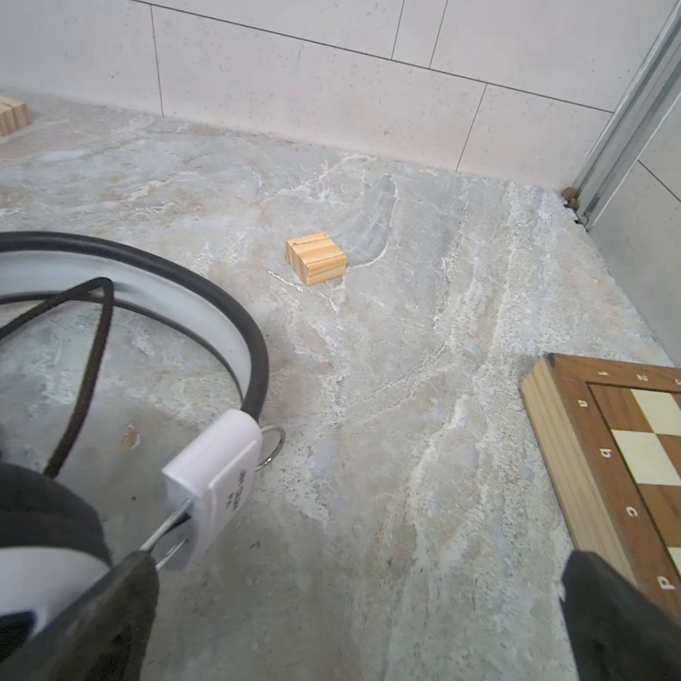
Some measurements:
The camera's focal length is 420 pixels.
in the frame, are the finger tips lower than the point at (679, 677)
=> No.
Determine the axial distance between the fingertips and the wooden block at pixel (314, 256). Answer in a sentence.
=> The fingertips would draw even with the wooden block at pixel (314, 256) after a forward move of 20.5 cm.
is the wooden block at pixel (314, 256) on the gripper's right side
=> no
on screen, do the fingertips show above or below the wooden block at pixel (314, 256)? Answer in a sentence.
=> The fingertips appear below the wooden block at pixel (314, 256) in the 2D image.
